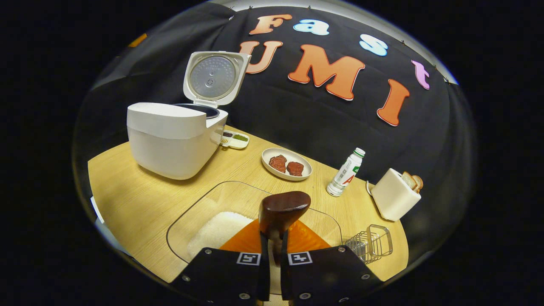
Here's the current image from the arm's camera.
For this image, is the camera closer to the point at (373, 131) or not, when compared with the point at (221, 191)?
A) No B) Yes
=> A)
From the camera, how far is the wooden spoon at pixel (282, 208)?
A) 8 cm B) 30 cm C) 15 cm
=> A)
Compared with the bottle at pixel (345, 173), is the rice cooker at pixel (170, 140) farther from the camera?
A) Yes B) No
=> B)
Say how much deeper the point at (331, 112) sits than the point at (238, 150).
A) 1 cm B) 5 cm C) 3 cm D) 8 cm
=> D)
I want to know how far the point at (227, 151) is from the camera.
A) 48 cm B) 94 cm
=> A)
